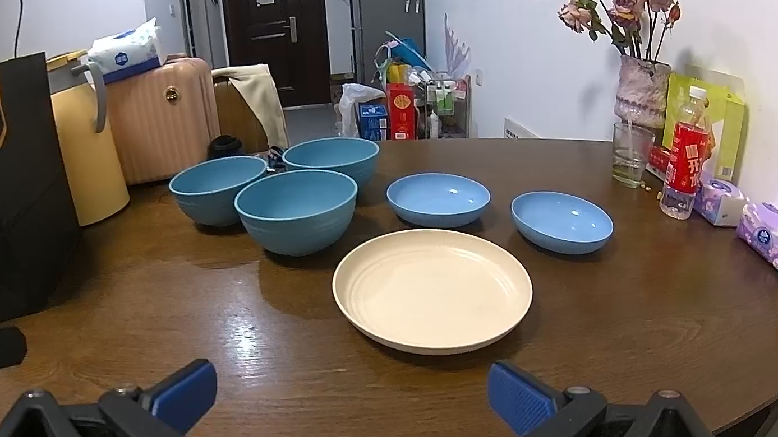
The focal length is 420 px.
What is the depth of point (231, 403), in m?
0.318
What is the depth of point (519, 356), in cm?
34.1
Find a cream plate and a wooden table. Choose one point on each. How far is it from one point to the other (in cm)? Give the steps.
Cream plate: pixel (431, 289), depth: about 42.5 cm
Wooden table: pixel (297, 399), depth: about 32.0 cm
Gap in the image plane: about 15.0 cm
Depth gap = 42.5 - 32.0 = 10.5 cm
Straight-line distance = sqrt(gap in the image plane^2 + depth gap^2) = sqrt(15.0^2 + 10.5^2) = 18.3 cm
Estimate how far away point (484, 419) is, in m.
0.290
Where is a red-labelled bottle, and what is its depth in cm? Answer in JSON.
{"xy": [686, 158], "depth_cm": 47.9}
